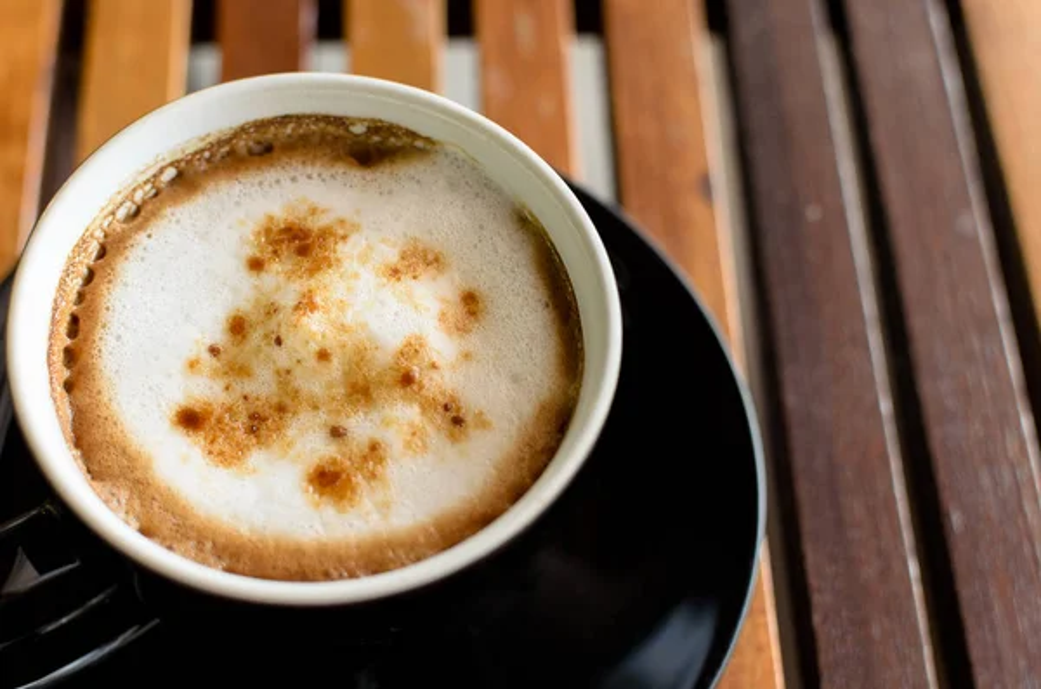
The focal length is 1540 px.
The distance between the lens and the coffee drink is 230 millimeters.
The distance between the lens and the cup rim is 211 millimeters.
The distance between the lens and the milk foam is 236 millimeters.
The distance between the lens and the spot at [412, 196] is 249 millimeters.
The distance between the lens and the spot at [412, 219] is 247 millimeters.
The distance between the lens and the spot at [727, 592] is 256 millimeters.
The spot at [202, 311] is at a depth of 235 millimeters.
